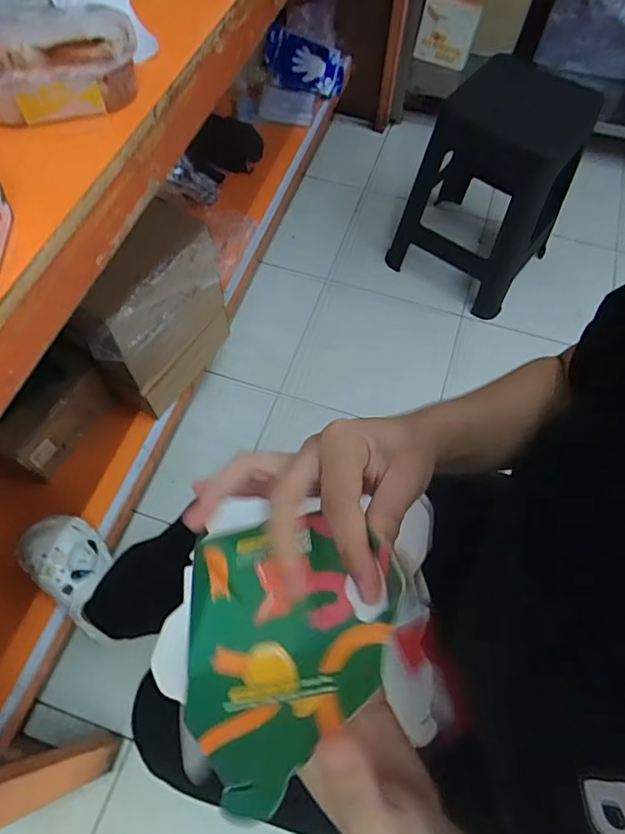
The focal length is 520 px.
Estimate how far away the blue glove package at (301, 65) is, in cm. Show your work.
Endpoints: (263, 49), (344, 84)
True size: about 25.8 cm
Size in pixels = sqrt((344 - 263)^2 + (84 - 49)^2) = 88 px
Distance from the camera = focal length * true size / size in pixels = 520 * 25.8 / 88 = 152.5 cm
